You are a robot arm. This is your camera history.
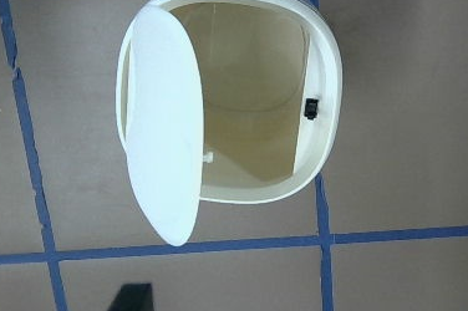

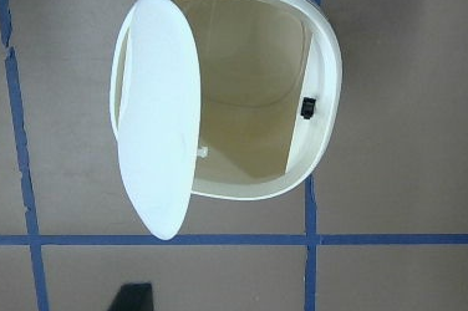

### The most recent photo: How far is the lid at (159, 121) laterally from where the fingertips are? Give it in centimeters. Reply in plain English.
Just about 7.1 cm to the left.

